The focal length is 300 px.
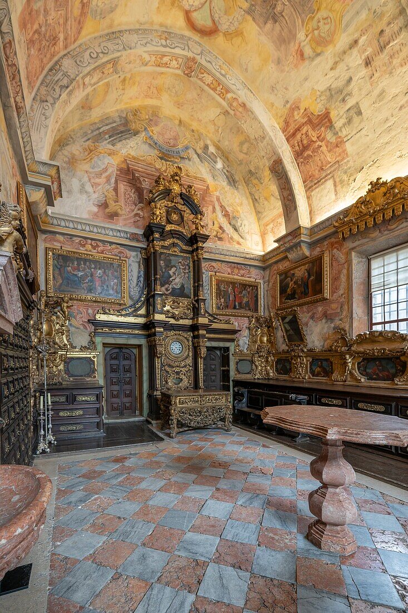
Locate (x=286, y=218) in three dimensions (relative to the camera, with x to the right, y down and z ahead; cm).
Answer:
(271, -288, 991)

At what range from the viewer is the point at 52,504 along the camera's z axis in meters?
3.80

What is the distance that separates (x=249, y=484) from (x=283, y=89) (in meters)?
9.96

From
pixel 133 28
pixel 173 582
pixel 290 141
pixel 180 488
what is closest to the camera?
pixel 173 582

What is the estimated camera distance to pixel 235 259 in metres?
10.9

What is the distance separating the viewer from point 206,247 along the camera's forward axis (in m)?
10.5

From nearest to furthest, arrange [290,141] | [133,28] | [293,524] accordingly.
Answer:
1. [293,524]
2. [133,28]
3. [290,141]

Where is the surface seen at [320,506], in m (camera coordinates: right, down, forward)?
(1.18, 2.03, 3.08)

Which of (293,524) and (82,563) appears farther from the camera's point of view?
(293,524)

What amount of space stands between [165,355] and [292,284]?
4766mm

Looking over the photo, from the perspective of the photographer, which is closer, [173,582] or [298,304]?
[173,582]

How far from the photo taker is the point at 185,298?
32.0 feet

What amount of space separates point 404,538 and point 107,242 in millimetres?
8995

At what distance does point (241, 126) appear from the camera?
10.1 meters

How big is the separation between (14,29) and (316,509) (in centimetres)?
696

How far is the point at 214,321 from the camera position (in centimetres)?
1011

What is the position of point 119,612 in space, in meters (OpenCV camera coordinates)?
(-0.61, 2.21, 2.20)

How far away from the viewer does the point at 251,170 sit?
1120 centimetres

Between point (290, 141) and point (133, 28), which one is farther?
point (290, 141)

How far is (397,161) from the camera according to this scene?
23.4ft

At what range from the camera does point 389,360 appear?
22.5 ft

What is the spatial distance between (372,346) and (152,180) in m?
8.31

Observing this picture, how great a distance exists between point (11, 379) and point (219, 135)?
1041cm
